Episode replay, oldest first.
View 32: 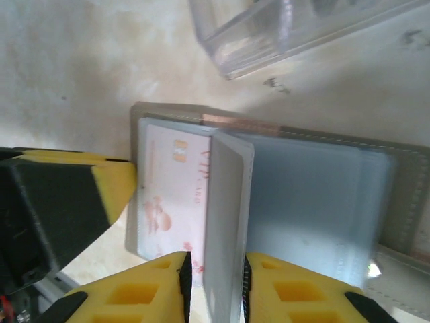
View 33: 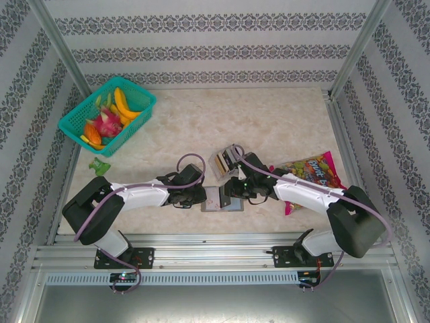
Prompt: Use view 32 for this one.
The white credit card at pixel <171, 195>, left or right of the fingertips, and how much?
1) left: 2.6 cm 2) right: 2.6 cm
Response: 1)

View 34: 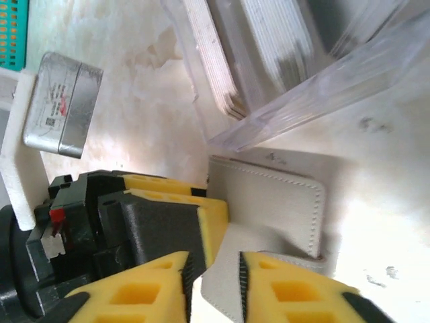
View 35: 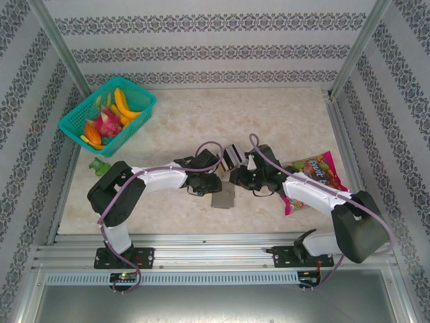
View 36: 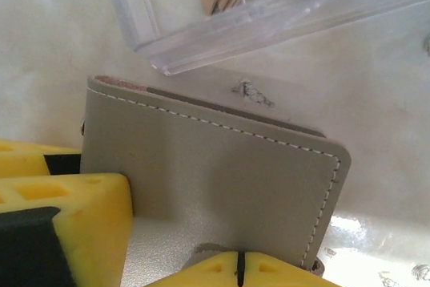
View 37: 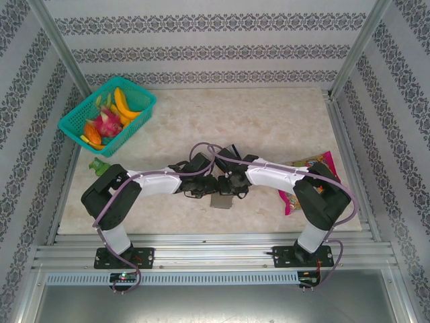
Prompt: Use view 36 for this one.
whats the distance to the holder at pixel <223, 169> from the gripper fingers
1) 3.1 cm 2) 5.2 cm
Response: 1)

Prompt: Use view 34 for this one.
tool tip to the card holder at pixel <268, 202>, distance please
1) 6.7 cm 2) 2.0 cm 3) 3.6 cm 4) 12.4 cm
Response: 1)

